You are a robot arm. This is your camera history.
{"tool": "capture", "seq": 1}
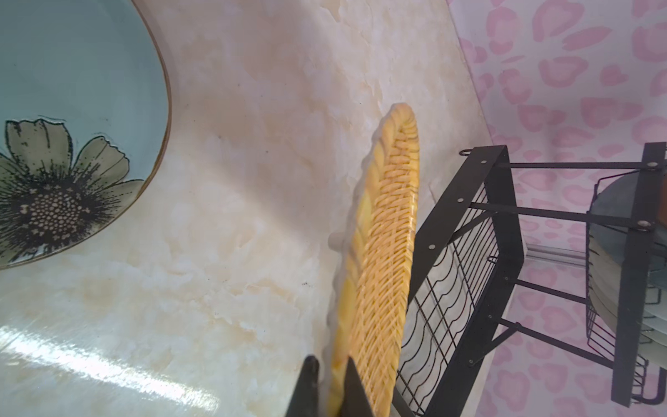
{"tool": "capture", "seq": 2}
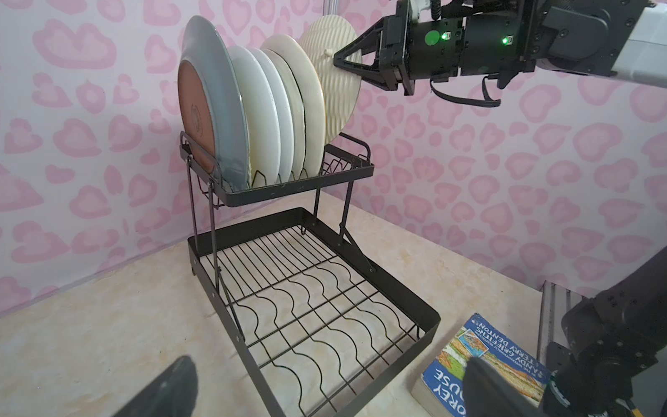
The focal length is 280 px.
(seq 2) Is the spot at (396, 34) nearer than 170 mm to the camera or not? No.
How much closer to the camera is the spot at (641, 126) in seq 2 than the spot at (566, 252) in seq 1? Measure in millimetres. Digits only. 279
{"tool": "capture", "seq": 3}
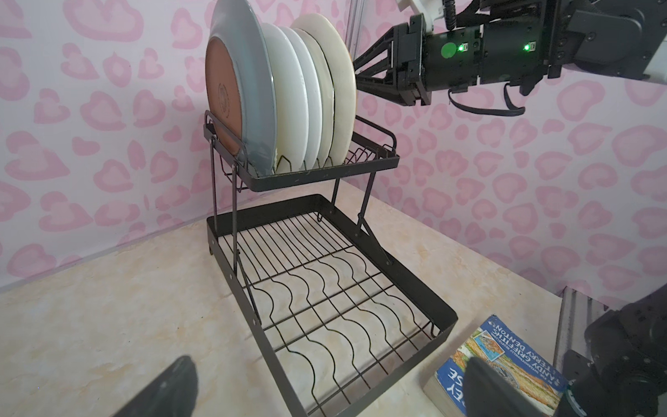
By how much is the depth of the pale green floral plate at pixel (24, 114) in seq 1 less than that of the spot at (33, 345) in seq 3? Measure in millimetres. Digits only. 205
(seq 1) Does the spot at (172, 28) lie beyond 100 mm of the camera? Yes.
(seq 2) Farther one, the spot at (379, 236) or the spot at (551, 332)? spot at (379, 236)
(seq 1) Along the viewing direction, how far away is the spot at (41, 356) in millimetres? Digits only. 181
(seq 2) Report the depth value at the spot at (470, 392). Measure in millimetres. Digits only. 90
